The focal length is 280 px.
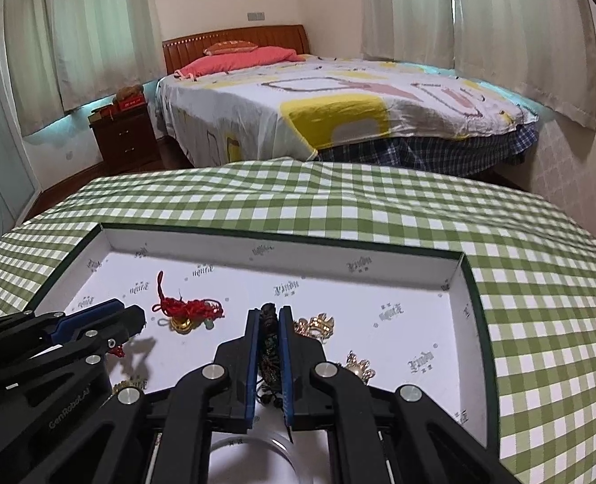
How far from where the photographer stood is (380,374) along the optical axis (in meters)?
0.145

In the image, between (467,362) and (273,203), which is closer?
(467,362)

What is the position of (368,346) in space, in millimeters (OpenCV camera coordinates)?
(46, 65, 160)

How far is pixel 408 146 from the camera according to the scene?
0.526 meters

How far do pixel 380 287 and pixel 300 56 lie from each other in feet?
7.642

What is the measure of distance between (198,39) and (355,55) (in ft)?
4.361

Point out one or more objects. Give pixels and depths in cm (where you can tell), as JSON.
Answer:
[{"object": "pale bangle", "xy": [259, 481]}, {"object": "dark pendant", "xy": [269, 347], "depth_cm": 11.0}, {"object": "white tray", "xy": [366, 253], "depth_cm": 18.9}]

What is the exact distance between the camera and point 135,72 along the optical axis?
5.250ft

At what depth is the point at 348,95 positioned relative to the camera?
0.459 metres

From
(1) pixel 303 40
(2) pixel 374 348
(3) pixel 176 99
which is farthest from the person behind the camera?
(1) pixel 303 40

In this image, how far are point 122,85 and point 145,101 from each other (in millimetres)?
342

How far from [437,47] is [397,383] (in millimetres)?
1793

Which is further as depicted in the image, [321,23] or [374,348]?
[321,23]

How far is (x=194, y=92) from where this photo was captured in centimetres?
83.4

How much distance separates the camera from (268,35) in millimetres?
2043

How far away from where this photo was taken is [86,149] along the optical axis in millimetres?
1737

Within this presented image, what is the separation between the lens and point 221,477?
0.324 ft

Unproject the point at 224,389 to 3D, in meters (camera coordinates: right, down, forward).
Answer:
(-0.021, 0.043, 0.070)
